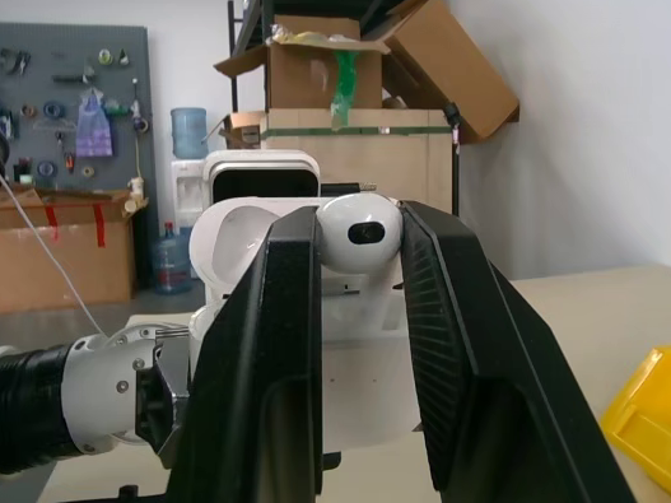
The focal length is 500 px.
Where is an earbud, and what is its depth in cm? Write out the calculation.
Position in the image: (359, 223)
Opposite edges: (359, 194), (359, 273)
Apparent span = 273 - 194 = 79 px
Actual span ≈ 1.5 cm
Distance from the camera = focal length × actual span / apparent span = 500 × 1.5 / 79 = 9.5 cm
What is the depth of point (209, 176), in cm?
19.8
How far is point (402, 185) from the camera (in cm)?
103.8
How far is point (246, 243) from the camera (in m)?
0.124
